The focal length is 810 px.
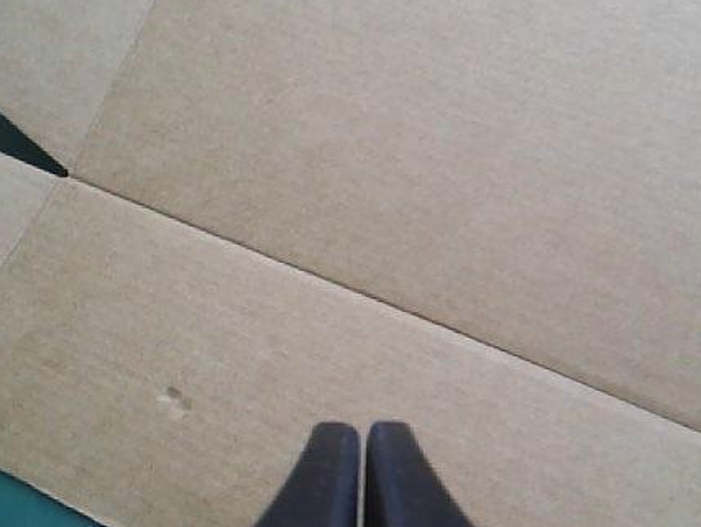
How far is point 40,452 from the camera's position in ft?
0.836

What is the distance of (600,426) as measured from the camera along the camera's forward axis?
241 millimetres

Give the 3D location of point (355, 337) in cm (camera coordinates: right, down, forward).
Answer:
(0.2, 2.3, 25.6)

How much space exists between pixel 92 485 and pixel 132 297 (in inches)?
2.35

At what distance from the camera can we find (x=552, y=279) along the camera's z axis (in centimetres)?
25.6

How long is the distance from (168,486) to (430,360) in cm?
8.9

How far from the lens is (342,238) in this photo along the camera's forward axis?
0.878ft

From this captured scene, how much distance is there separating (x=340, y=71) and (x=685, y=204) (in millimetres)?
123

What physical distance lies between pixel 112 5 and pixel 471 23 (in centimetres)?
13.3

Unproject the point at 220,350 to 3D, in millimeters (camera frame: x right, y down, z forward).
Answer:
(-41, 28, 259)

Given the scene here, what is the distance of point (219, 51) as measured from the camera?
11.58 inches

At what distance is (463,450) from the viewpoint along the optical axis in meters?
0.241

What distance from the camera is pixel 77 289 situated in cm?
27.0

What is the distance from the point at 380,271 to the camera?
10.34 inches

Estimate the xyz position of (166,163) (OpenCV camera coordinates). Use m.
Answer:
(-0.064, -0.035, 0.283)

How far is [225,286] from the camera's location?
265 millimetres

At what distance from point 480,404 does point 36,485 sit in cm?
13.9

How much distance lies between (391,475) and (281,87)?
209 millimetres
